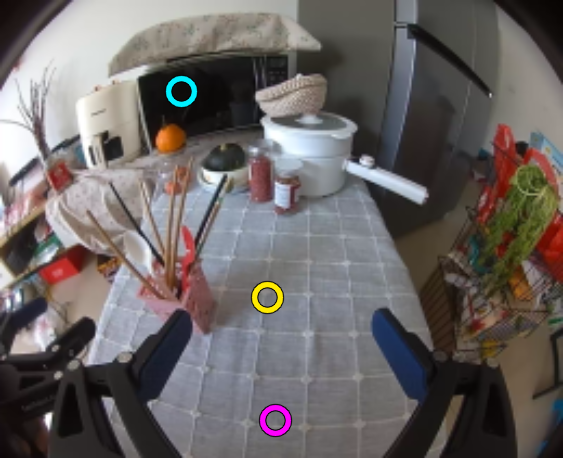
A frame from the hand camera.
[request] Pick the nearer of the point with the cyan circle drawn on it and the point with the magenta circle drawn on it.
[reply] point with the magenta circle drawn on it
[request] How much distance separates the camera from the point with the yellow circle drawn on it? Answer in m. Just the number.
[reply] 0.344
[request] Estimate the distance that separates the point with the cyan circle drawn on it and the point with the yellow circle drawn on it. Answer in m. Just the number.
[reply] 0.574
